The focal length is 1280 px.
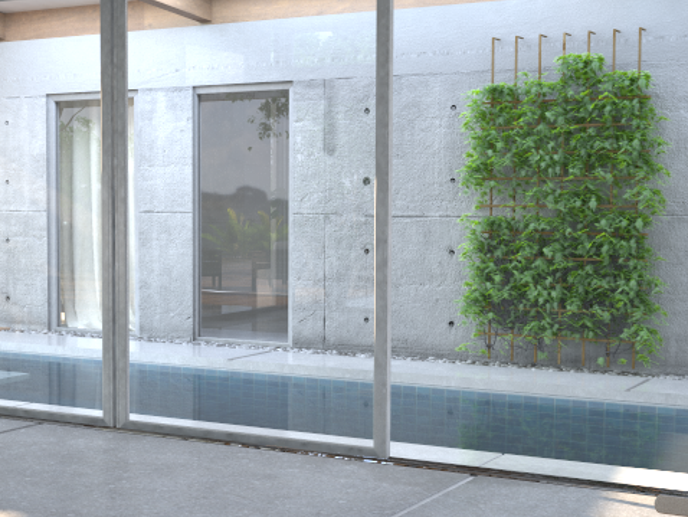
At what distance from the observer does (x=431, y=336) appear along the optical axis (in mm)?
11290

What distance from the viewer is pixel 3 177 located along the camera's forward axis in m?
8.10

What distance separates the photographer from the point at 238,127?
7289 millimetres

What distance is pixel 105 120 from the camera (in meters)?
7.70

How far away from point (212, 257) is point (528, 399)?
317cm

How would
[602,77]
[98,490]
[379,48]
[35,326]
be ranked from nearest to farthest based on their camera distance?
1. [98,490]
2. [379,48]
3. [35,326]
4. [602,77]

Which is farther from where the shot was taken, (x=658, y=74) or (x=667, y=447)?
(x=658, y=74)

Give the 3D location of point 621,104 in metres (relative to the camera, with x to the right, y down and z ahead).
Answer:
(2.15, -1.20, 10.21)

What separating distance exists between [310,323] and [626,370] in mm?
4240

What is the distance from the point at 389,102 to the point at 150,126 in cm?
156

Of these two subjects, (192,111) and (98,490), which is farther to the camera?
(192,111)

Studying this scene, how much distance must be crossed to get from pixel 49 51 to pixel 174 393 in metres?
2.29

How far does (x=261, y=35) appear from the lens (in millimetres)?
7192

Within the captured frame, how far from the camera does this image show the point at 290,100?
713 cm

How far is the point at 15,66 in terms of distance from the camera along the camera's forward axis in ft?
26.3

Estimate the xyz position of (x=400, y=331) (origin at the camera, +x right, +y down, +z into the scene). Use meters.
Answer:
(0.50, 0.65, 11.42)

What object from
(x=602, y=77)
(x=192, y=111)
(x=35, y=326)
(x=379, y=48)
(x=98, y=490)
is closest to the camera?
(x=98, y=490)

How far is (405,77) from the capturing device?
37.1 feet

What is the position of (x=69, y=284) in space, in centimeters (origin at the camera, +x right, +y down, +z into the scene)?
(-172, 16, 788)

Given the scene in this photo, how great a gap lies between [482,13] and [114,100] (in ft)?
14.2

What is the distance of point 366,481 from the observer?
6.40 m

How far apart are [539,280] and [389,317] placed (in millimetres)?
3963

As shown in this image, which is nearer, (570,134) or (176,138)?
(176,138)
